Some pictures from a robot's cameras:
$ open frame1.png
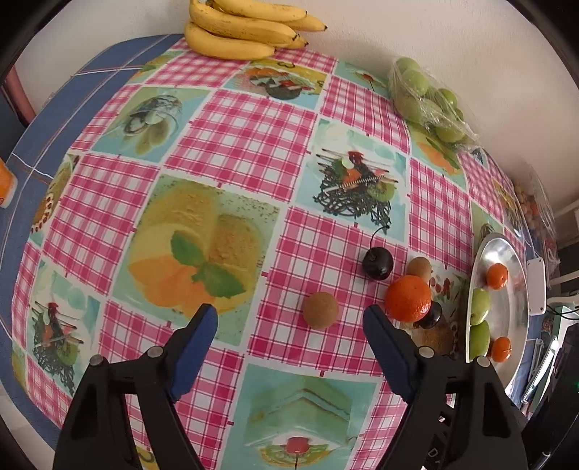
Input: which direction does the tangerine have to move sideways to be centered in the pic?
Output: left
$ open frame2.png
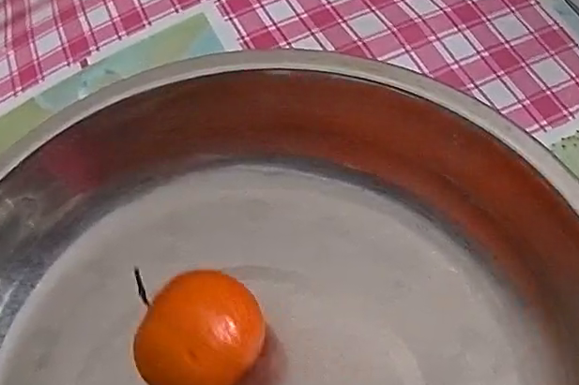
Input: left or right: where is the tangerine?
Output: left
